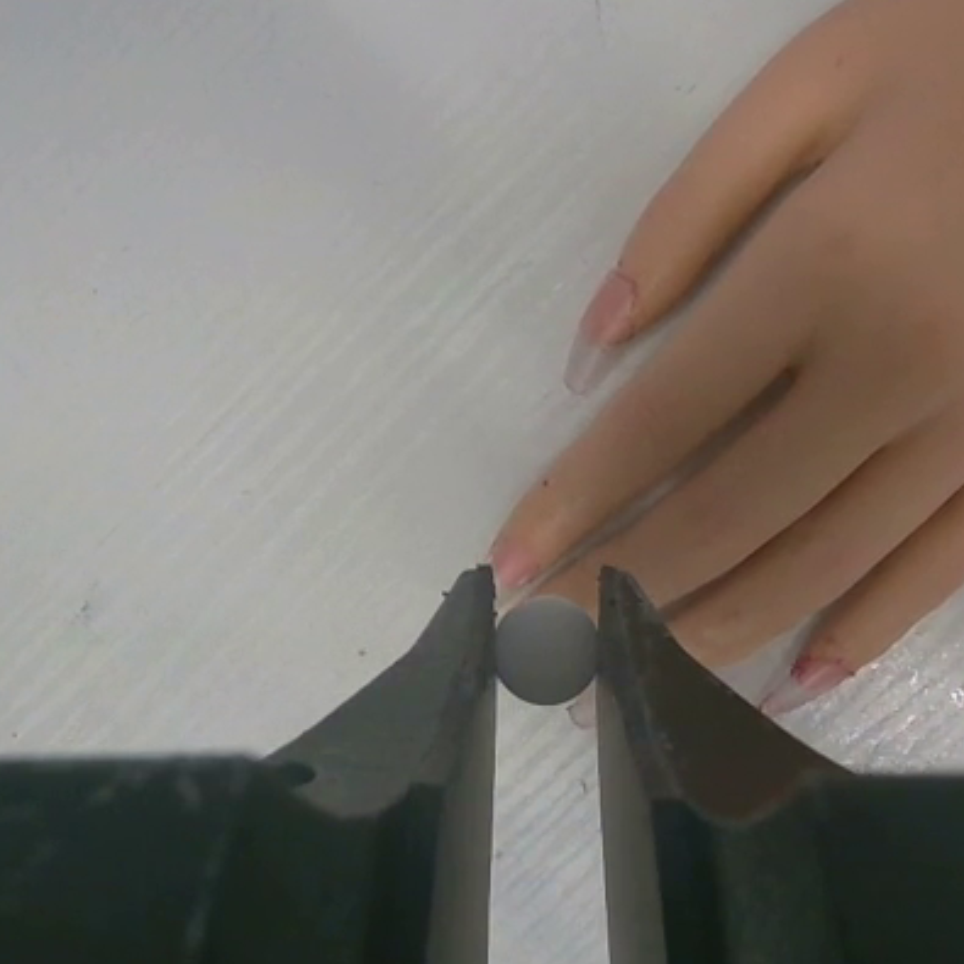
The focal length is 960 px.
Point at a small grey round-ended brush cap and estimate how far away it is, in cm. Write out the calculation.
Position in the image: (547, 647)
Edges: (546, 599), (546, 704)
Span in pixels = 704 − 599 = 105 px
Real span ≈ 1.4 cm
Depth = focal length × real span ÷ span in pixels = 960 × 1.4 ÷ 105 = 12.8 cm
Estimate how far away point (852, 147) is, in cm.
15.1
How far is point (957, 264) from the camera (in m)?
0.14
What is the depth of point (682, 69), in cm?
18.5
